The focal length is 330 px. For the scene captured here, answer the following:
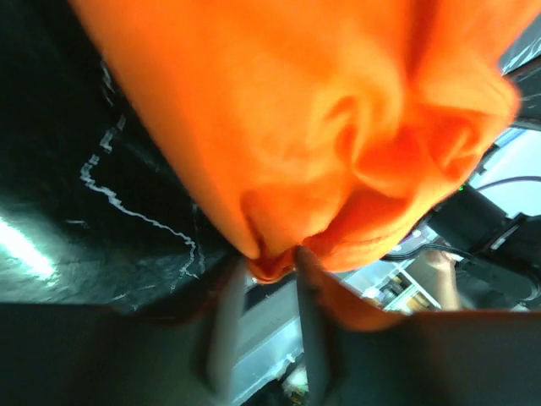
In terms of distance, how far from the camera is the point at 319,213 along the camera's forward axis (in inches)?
4.90

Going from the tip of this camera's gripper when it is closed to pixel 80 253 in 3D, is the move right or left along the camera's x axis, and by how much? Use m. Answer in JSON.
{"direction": "left", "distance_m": 0.051}

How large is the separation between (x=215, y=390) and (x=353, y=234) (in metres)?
0.080

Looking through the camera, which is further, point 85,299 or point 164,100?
point 85,299

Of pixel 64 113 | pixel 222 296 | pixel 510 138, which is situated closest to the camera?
pixel 64 113

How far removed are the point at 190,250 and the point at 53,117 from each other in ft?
0.244

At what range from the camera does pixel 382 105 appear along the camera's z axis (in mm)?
104

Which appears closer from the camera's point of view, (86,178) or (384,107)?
(86,178)

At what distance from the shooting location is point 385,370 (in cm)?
3.2

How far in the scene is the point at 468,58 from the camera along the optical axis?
105 millimetres

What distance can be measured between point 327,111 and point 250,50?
3.3 cm

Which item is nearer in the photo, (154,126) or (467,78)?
(154,126)

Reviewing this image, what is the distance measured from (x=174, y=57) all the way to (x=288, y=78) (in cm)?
3.1

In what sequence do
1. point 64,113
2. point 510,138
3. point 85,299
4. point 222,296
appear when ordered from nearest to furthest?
point 64,113 < point 222,296 < point 85,299 < point 510,138

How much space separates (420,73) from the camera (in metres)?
0.104

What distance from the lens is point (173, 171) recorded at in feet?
0.300

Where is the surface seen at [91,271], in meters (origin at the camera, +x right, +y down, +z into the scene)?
(-0.054, 0.020, 0.098)

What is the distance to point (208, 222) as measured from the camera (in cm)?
12.1

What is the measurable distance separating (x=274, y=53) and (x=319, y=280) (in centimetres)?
6.3

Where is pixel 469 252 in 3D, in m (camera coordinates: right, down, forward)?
(0.201, 0.047, 0.333)

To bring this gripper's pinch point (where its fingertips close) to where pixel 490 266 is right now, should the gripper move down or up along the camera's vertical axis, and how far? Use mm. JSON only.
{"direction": "down", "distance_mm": 39}

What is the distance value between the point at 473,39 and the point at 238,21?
8.2 centimetres

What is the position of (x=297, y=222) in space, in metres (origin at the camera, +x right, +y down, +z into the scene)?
(0.010, 0.006, 0.121)

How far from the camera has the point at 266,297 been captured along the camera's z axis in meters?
0.240

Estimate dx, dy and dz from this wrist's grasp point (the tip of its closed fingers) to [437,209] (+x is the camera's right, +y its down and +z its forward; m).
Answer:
(0.180, -0.016, 0.202)

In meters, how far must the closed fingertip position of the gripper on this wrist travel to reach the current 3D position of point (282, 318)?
0.190

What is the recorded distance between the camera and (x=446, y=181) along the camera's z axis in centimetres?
12.8
